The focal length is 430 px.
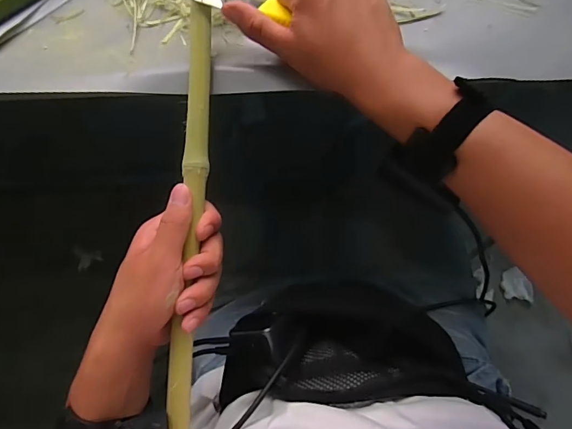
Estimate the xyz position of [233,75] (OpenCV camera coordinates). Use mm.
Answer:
(-47, -127, 378)

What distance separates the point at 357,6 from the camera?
0.312 meters

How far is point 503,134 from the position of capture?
27.6cm

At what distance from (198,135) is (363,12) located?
16.0cm

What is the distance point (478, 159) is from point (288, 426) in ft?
0.798

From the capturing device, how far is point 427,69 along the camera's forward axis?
299 mm

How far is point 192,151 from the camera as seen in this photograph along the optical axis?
13.68 inches

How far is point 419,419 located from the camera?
33.0 cm

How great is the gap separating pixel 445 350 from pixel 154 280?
12.41 inches

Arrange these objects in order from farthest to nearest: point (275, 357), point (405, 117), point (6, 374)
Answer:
point (6, 374), point (275, 357), point (405, 117)

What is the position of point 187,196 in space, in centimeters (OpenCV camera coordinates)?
(-7.9, -1.5, 33.8)

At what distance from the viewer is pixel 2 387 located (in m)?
1.058

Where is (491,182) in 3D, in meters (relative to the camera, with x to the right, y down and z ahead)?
(0.131, -0.021, 0.275)

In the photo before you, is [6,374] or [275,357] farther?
[6,374]

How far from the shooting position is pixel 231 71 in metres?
0.376

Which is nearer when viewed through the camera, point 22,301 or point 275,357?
point 275,357

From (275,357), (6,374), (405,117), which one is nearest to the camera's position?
(405,117)

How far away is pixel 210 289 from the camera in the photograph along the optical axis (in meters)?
0.340

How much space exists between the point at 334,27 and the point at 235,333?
0.299 m

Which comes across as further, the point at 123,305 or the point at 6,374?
the point at 6,374

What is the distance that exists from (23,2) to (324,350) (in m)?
0.456

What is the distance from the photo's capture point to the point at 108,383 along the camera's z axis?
1.039 feet

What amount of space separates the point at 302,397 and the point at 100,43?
0.365 metres
